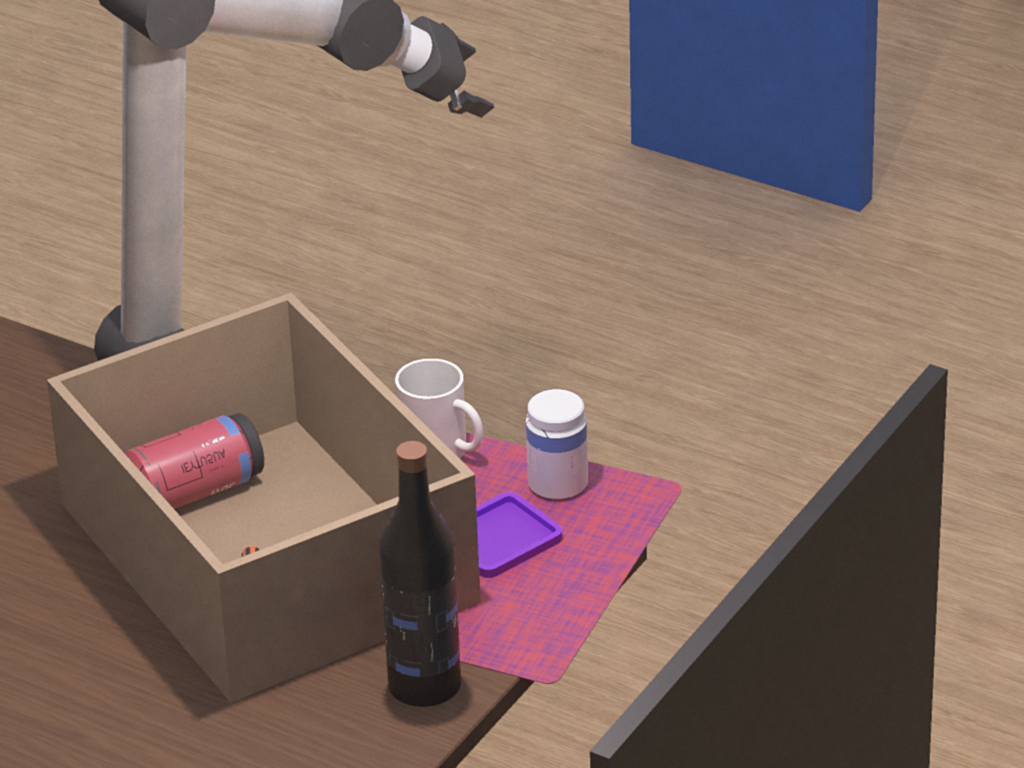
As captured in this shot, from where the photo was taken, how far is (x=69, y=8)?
662.1cm

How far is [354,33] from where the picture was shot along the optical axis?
164.51 inches

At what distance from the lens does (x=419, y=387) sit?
4.252m

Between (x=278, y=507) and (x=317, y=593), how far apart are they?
11.41 inches

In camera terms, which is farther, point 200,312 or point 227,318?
point 200,312

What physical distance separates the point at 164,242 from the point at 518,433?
1500mm

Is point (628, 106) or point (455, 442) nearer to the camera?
point (455, 442)

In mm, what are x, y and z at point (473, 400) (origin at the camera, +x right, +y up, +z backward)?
(-57, -25, -5643)

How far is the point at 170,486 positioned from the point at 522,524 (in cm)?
38.5

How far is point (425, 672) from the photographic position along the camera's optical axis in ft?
12.714

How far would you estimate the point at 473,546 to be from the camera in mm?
3988

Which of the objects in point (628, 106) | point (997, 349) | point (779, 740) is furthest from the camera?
point (628, 106)

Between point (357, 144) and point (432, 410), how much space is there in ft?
6.880

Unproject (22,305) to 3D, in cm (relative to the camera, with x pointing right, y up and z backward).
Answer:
(-75.8, 12.2, -588.1)

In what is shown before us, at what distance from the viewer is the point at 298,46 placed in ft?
21.302

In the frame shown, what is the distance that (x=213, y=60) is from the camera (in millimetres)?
6463

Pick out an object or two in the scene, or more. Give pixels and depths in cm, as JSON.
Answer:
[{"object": "jar", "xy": [201, 459], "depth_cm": 414.3}, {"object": "mug", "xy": [439, 402], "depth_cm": 418.0}]

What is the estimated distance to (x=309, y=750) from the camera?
151.67 inches
